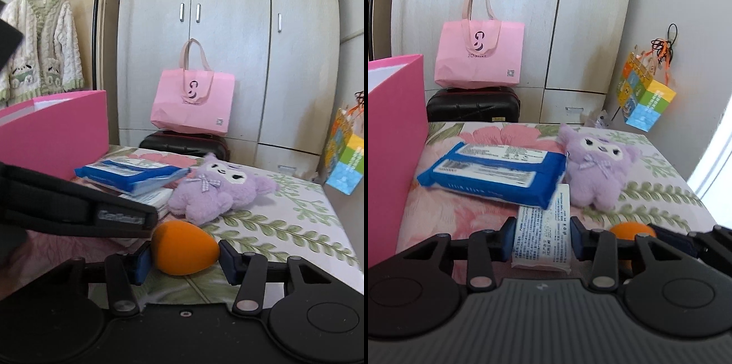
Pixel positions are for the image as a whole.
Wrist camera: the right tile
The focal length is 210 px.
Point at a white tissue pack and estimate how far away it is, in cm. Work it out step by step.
Position in the image: (543, 235)
Edges: (516, 226), (569, 228)
Apparent size = √((569 - 516)² + (228 - 226)²) = 53 px
True size ≈ 3.7 cm
Distance from the camera = focal length · true size / apparent size = 210 · 3.7 / 53 = 14.7 cm
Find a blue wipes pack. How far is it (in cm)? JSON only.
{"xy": [496, 173], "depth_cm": 16.7}
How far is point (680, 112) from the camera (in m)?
0.56
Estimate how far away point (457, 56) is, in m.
0.61
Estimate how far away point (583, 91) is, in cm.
97.8
